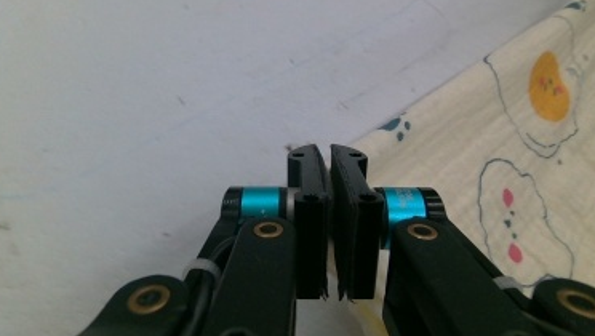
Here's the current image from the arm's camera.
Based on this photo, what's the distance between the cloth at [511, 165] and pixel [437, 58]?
0.082 m
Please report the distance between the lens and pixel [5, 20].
0.169 m
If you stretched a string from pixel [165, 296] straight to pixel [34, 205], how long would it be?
0.105 m
